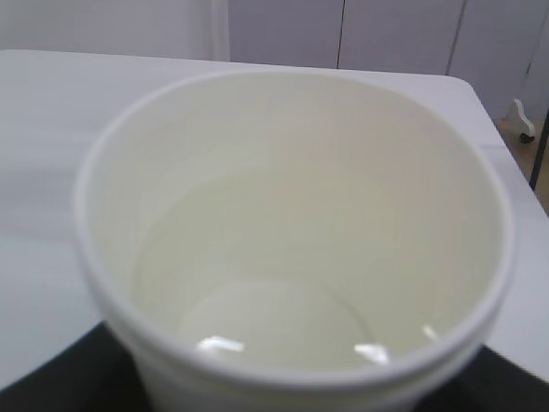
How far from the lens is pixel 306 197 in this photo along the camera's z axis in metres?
0.13

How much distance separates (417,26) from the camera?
5.023 feet

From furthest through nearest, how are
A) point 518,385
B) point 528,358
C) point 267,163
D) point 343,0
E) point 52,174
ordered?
point 343,0, point 52,174, point 528,358, point 267,163, point 518,385

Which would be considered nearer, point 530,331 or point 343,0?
point 530,331

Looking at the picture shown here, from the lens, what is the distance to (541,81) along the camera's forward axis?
5.468ft

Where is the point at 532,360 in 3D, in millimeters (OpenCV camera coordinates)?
(123, 73, 225)

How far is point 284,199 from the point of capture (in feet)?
0.44

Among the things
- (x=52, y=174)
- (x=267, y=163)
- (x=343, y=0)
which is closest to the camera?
(x=267, y=163)

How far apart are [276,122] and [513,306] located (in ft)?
0.65

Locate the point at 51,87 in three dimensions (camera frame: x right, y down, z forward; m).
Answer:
(-0.237, -0.126, 0.484)

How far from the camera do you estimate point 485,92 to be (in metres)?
1.69

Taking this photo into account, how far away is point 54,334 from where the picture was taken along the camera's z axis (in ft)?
0.74

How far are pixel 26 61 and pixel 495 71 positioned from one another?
1.57m

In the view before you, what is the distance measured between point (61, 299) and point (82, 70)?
36.8cm

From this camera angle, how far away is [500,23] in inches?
60.88

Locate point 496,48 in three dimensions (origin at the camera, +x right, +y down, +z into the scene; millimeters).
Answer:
(763, -545, 1592)

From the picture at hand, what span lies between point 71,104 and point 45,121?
4.0 centimetres

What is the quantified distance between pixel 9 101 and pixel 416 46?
1.41 metres

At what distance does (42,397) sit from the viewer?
0.07 meters

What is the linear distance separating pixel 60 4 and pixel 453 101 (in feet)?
1.67

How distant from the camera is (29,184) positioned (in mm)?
333

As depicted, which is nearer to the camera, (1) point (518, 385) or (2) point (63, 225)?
(1) point (518, 385)

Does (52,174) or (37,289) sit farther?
(52,174)
